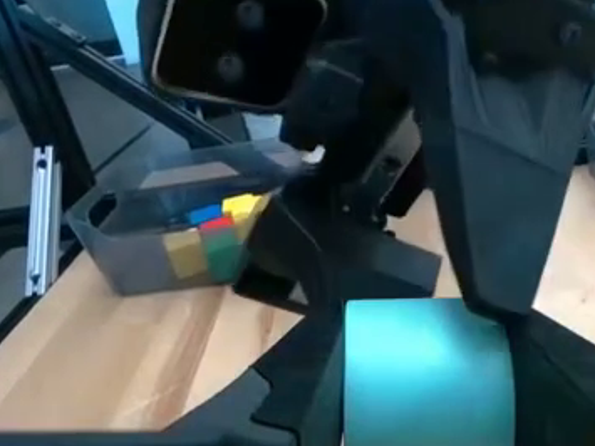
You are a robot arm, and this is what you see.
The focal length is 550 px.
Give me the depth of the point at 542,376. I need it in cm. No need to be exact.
8 cm
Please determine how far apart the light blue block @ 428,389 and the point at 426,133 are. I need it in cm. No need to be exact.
5 cm
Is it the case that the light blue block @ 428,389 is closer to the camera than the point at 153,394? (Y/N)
Y
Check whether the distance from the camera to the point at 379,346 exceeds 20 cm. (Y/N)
N
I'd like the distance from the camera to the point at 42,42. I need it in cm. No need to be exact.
55 cm
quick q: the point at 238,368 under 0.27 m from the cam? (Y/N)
N
